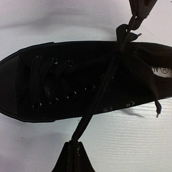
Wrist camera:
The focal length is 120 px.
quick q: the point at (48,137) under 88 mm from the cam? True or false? false
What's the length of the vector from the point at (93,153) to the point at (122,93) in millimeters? 84
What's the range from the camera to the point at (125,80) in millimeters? 98
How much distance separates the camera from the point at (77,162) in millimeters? 64
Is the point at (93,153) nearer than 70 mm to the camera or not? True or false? false
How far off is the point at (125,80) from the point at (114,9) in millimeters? 145
